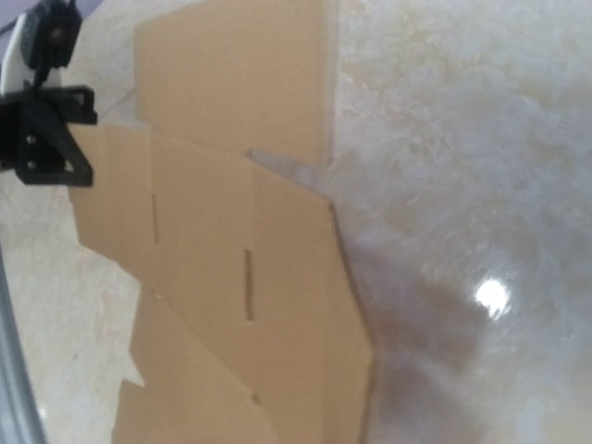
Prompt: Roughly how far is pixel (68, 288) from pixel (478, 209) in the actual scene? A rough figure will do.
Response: 388 mm.

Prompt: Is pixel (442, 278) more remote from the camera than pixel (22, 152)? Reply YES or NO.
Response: NO.

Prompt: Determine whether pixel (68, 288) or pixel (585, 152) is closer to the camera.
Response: Pixel (585, 152).

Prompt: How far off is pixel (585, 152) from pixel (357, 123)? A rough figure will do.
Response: 165 mm.

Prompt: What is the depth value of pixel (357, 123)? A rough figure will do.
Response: 357 mm.

